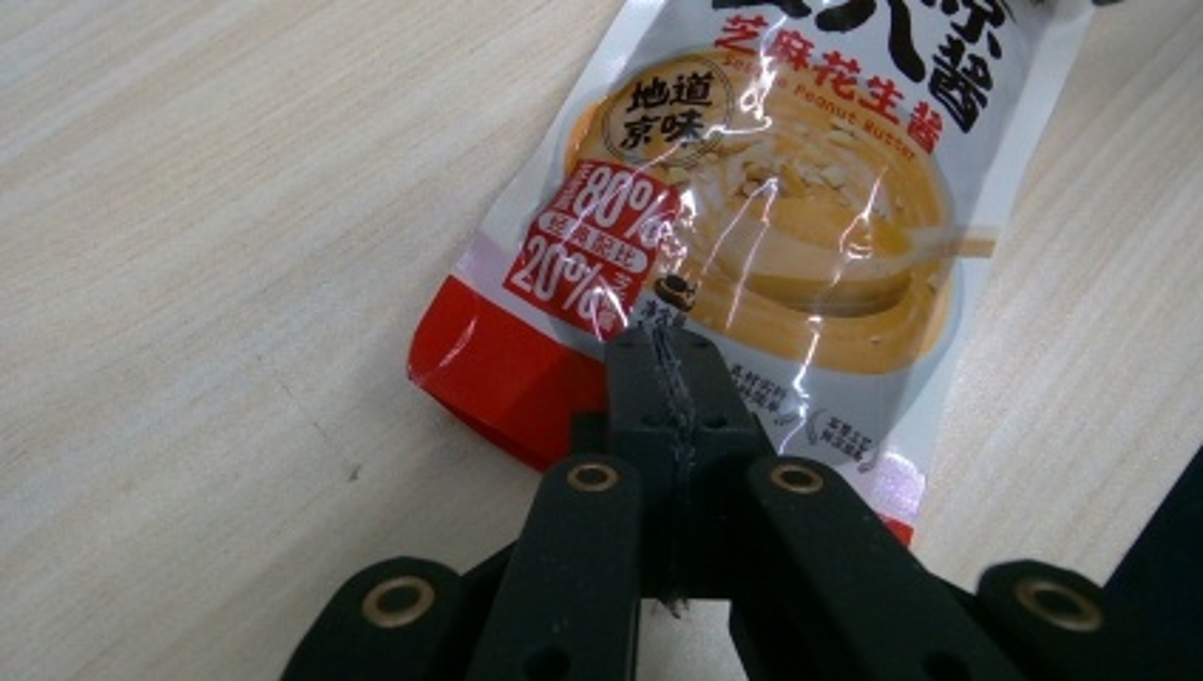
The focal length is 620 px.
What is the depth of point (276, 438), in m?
0.11
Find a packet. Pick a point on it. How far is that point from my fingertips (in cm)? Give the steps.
Where the fingertips would meet: at (654, 381), depth ≈ 11.4 cm
Packet: at (758, 200), depth ≈ 10.6 cm
Ahead = object depth − fingertip depth = 10.6 − 11.4 = -0.8 cm
Right of the fingertips ≈ 1.8 cm
Down from the fingertips ≈ -3.2 cm
Distance = √(ahead² + right² + down²) = √((-0.8)² + 1.8² + (-3.2)²) = 3.8 cm
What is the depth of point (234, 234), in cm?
11.4
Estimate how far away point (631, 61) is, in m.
0.12
